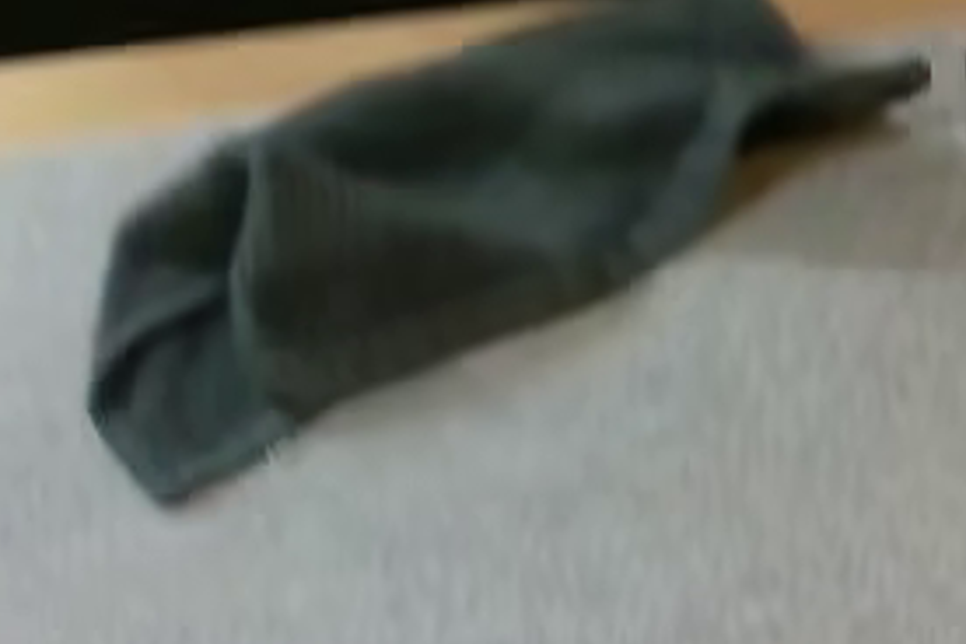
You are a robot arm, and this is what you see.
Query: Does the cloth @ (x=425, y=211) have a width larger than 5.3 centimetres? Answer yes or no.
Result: Yes.
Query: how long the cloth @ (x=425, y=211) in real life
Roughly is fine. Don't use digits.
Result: Twenty-six centimetres.
